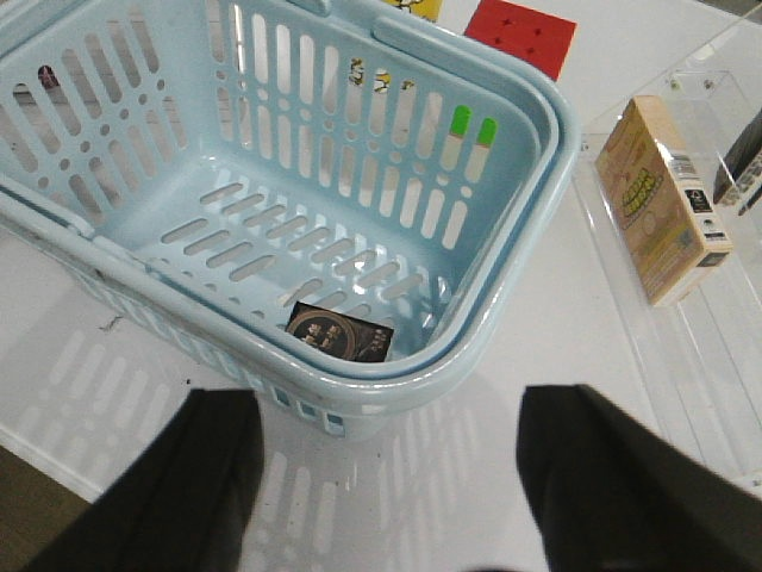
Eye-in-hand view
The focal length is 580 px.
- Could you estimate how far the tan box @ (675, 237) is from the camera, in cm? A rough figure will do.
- 44 cm
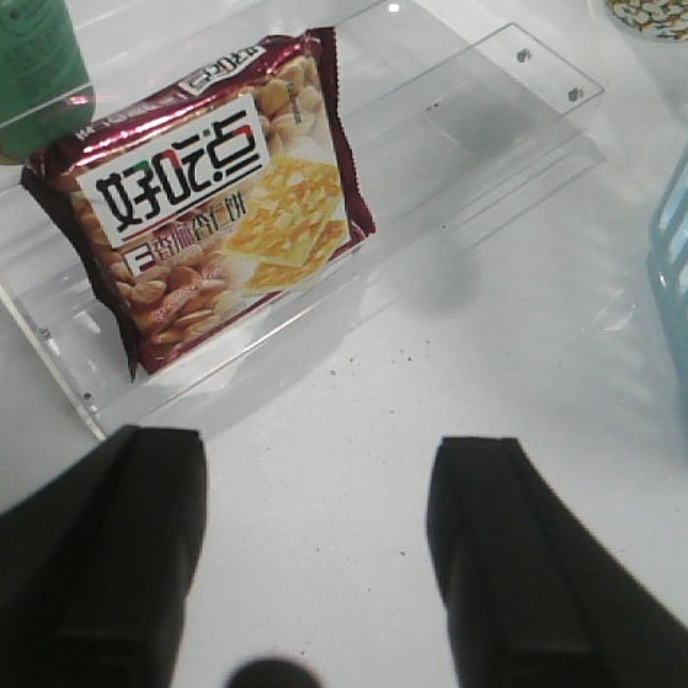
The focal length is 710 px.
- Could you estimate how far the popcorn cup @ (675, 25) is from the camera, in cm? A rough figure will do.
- 48 cm
